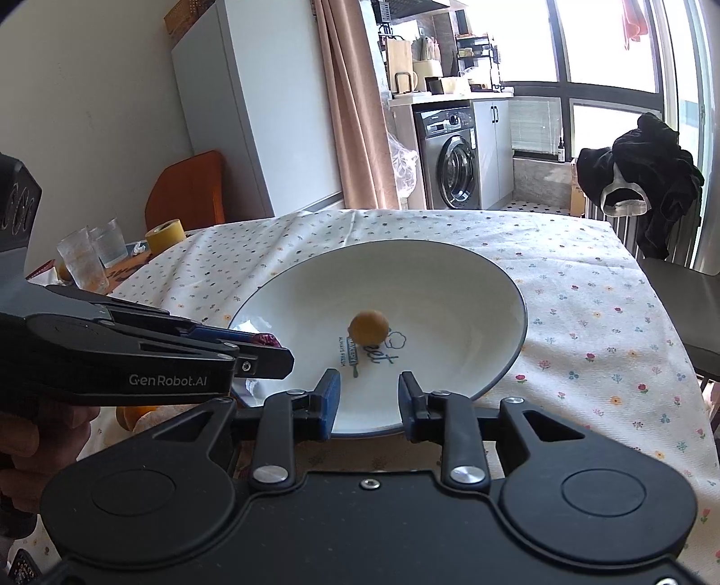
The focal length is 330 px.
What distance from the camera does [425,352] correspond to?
9.02 inches

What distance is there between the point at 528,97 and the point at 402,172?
165.8cm

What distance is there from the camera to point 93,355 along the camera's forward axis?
7.5cm

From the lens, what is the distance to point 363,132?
119.9cm

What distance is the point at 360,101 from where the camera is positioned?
1.136 m

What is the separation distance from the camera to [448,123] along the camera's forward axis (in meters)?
1.642

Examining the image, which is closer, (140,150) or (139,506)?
(139,506)

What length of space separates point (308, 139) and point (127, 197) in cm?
81.2

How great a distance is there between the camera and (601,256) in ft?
0.978

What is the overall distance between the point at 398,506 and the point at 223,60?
122.4 cm

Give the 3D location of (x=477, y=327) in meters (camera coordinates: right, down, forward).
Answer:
(0.075, 0.021, 0.227)

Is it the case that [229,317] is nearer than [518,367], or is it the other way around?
[518,367]

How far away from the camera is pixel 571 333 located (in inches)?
8.54

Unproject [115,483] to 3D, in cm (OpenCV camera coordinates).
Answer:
(-4.9, 3.6, 4.3)

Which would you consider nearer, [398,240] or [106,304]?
[106,304]

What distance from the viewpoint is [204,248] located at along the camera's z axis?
52.8cm

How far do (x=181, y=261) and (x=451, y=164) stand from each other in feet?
5.364

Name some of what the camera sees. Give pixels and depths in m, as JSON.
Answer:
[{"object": "small round brown-yellow fruit", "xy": [369, 327], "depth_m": 0.236}]
